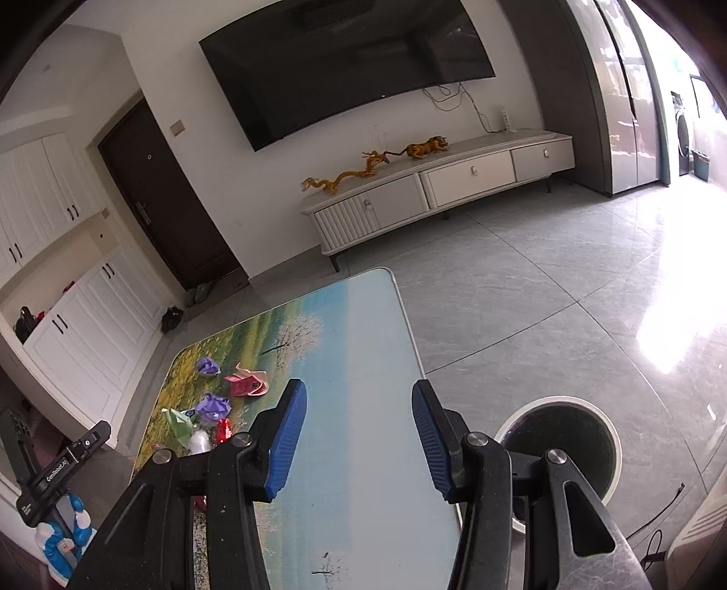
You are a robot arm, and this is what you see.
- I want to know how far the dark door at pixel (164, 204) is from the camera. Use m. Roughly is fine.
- 1.9 metres
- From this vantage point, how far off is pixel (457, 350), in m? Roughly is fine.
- 0.9 metres
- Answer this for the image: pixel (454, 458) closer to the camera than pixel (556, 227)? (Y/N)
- Y
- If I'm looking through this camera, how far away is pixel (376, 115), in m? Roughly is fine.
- 1.3 metres
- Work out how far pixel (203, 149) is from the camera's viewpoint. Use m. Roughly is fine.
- 1.3 metres
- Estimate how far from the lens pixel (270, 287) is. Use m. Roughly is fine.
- 1.8 metres
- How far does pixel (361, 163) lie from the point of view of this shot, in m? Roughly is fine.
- 1.5 metres
